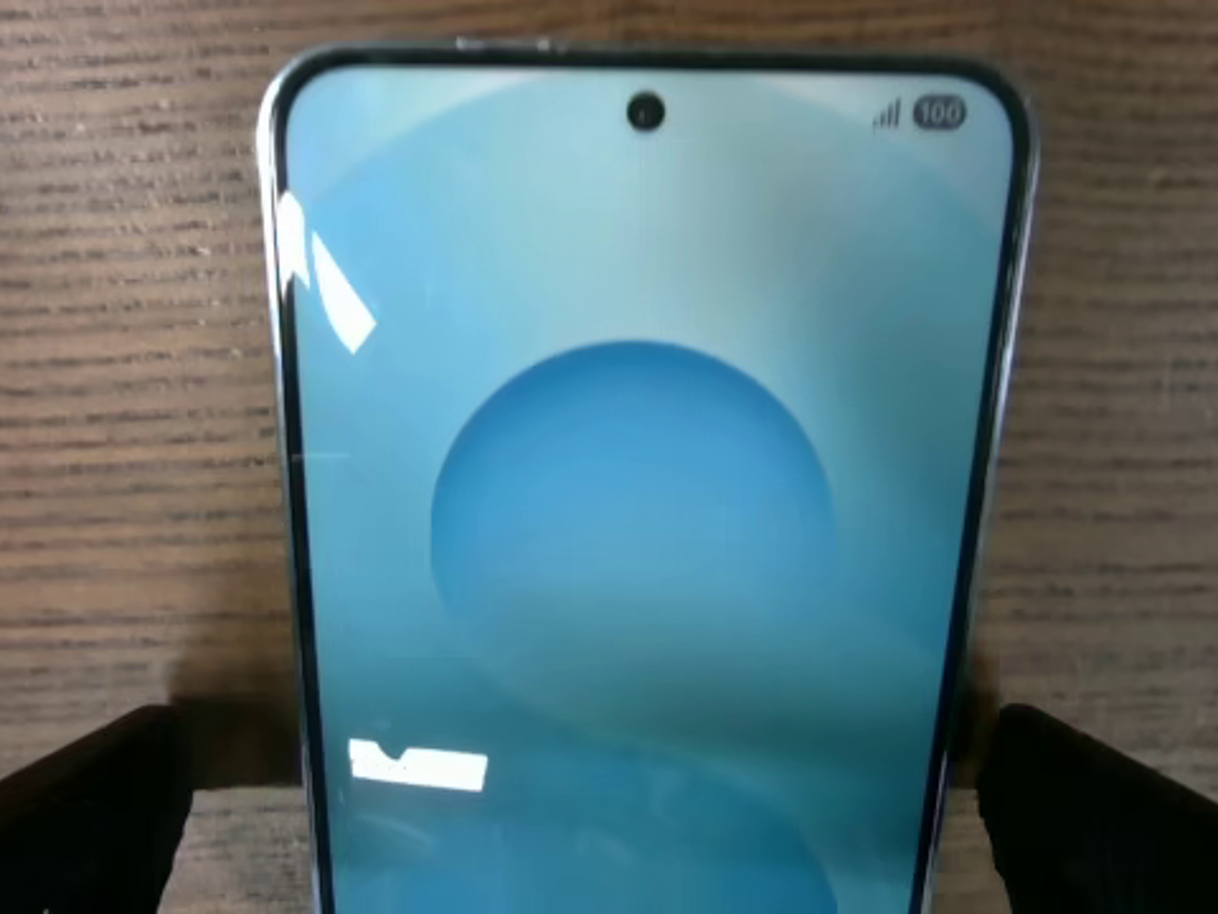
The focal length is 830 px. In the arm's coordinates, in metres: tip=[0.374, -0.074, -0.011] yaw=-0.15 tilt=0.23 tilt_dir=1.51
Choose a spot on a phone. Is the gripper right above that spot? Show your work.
Phone: at (648, 262)
Going straight down, the gripper lands at: (587, 750)
Error right in the picture ≈ 0.006 m
Error up in the picture ≈ 0.055 m
Picture right, in the arm's axes = (cos(yaw), sin(yaw)) = (cos(-0.15), sin(-0.15)) = (0.989, -0.149)
Picture up, in the arm's axes = (-sin(yaw), cos(yaw)) = (0.149, 0.989)
Move = error right × picture right + error up × picture up = 0.006 × (0.989, -0.149) + 0.055 × (0.149, 0.989) = (0.014, 0.054) m
Goal = tip + move = (0.374, -0.074) + (0.014, 0.054) = (0.388, -0.020) m
Distance to move = √(0.014² + 0.054²) = 0.056 m
Lined up (within 0.02 m)? 0.056 ≥ 0.02, so no
